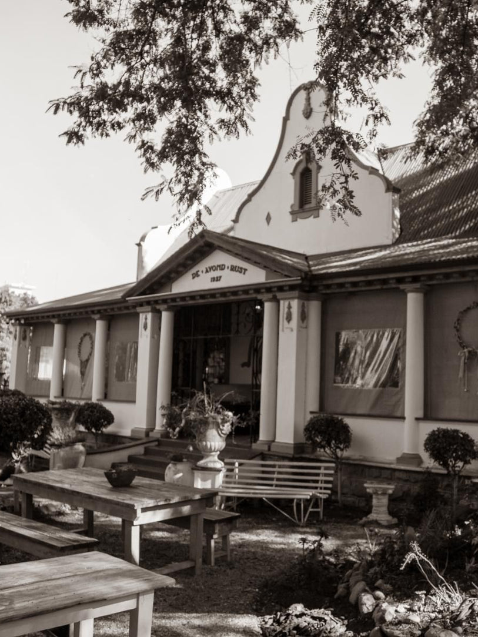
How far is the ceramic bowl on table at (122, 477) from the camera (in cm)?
748.0
